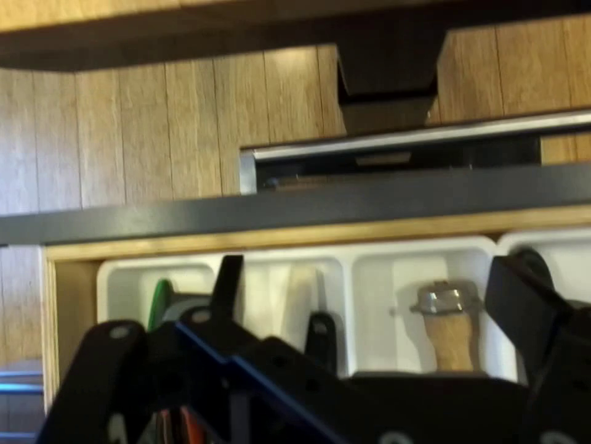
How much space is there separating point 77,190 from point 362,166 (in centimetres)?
125.7

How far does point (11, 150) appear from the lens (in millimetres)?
1407

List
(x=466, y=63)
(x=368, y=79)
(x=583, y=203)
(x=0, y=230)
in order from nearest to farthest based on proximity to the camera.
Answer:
(x=583, y=203) < (x=0, y=230) < (x=368, y=79) < (x=466, y=63)

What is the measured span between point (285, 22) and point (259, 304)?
20.5 cm

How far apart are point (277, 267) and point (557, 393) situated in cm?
27.9

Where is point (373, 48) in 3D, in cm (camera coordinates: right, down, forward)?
(5.7, -12.6, 33.1)

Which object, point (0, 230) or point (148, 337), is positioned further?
point (0, 230)

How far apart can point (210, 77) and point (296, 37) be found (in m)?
1.053

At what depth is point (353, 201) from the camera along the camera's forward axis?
25.2 centimetres

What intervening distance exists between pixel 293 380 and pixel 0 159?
1646 mm

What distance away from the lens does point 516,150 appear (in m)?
0.302

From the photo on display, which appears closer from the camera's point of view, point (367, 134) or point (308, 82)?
point (367, 134)

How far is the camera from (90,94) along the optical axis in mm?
1354

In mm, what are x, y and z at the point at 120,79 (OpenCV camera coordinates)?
(-524, -425, 1333)

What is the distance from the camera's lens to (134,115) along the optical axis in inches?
52.15

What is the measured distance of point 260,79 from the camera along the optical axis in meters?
1.254

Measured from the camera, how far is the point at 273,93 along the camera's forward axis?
124.9 cm

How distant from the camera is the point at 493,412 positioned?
87 millimetres

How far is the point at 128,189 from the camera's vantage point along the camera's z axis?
132.5cm

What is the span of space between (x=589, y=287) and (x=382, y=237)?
0.443 feet

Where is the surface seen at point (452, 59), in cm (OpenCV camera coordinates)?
(36.0, -37.3, 105.4)

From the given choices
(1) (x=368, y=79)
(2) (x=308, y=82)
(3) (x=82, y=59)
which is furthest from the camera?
(2) (x=308, y=82)

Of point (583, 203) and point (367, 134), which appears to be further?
point (367, 134)
